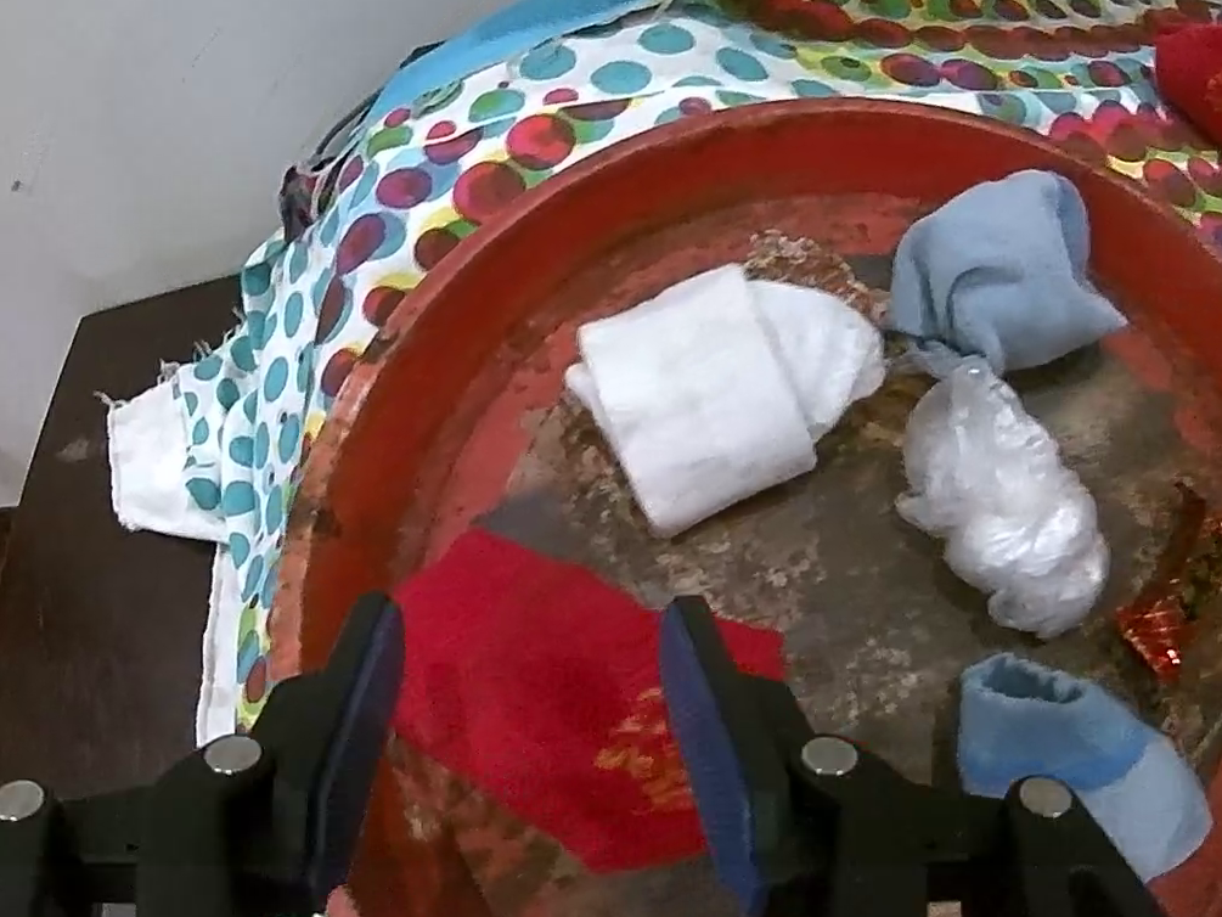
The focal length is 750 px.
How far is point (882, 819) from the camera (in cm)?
6.3
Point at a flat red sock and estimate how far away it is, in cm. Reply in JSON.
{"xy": [542, 691], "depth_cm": 14.8}
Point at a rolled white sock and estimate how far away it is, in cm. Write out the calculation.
Position in the image: (713, 399)
Edges: (685, 280), (781, 484)
Size in the image = √((781 - 685)² + (484 - 280)²) = 225 px
True size ≈ 6.0 cm
Distance from the camera = focal length × true size / size in the image = 750 × 6.0 / 225 = 20.0 cm
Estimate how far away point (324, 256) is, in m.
0.313
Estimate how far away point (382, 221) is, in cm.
28.1
